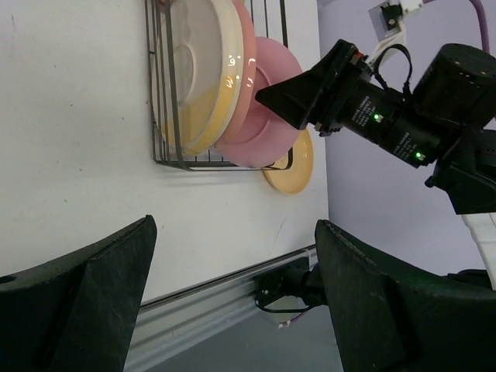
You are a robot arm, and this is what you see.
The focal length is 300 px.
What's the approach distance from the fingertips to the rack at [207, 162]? About 30.5cm.
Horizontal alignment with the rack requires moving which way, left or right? Left, I think.
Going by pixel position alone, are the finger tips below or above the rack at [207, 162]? The finger tips appear below the rack at [207, 162] in the picture.
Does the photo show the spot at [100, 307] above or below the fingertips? In the photo, the spot at [100, 307] is below the fingertips.
